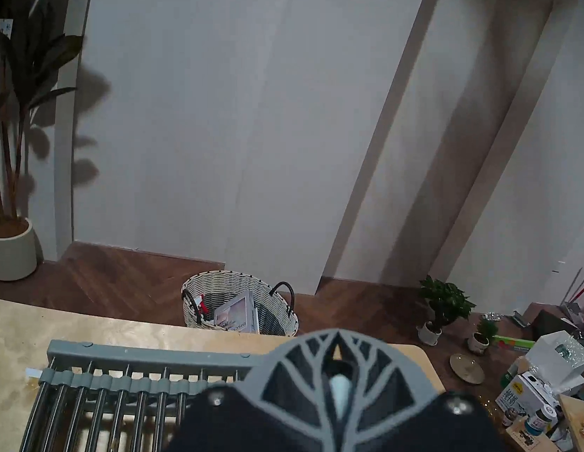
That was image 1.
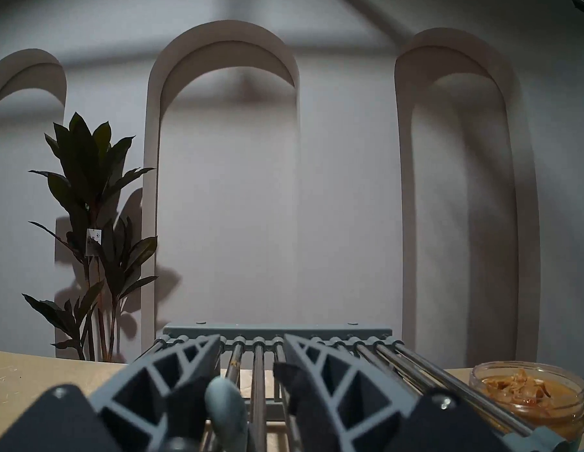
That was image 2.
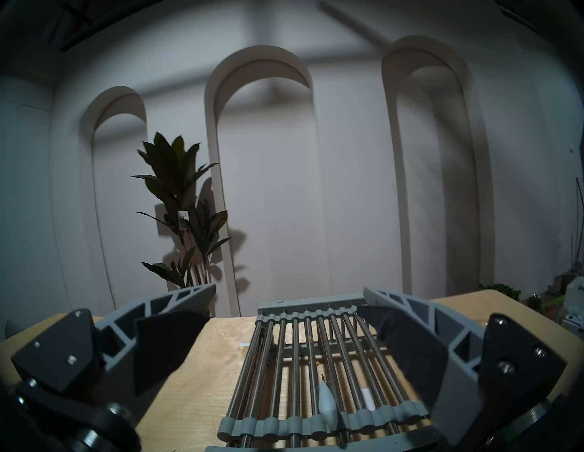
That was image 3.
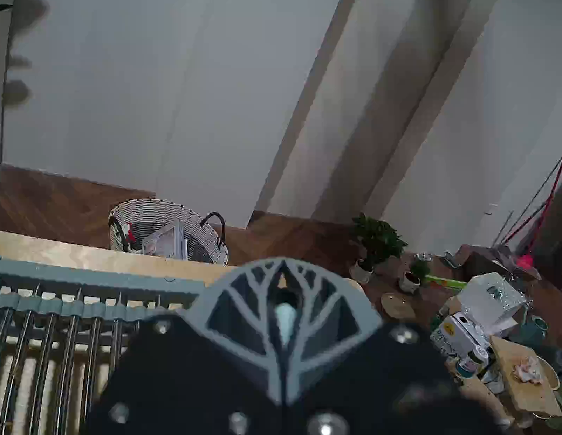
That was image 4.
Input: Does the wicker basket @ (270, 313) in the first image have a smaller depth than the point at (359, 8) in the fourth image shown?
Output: Yes
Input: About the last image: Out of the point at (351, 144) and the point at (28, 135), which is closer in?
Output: The point at (28, 135)
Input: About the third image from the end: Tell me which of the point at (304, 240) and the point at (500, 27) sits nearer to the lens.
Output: The point at (304, 240)
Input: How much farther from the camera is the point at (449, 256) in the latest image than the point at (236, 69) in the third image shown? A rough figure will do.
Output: 0.7 m
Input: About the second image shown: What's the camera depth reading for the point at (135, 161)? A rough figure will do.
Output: About 1.5 m
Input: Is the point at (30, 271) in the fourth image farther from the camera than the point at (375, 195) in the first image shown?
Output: No
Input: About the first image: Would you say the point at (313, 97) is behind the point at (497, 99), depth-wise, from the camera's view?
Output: No
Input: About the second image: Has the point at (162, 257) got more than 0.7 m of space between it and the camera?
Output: Yes
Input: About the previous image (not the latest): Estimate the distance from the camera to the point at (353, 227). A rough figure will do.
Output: About 1.5 m
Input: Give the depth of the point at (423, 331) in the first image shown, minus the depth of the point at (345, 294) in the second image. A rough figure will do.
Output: 0.2 m
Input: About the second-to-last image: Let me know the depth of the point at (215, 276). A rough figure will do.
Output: About 1.6 m
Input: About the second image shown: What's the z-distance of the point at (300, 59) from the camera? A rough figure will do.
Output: About 1.6 m
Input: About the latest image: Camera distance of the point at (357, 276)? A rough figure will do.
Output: About 1.9 m
